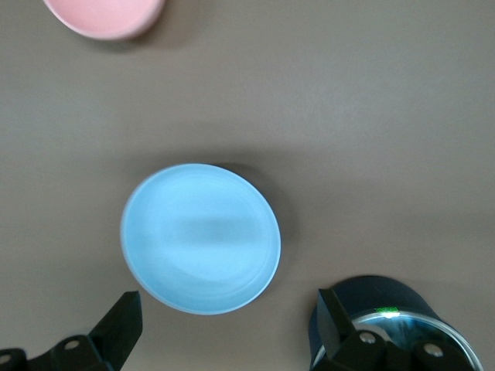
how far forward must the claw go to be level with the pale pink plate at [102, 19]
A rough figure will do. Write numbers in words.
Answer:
Twenty-one centimetres
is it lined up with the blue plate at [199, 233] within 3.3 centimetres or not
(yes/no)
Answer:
No
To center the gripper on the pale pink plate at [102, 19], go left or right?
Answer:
Left
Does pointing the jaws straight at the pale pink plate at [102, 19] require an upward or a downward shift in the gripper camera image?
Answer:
Up
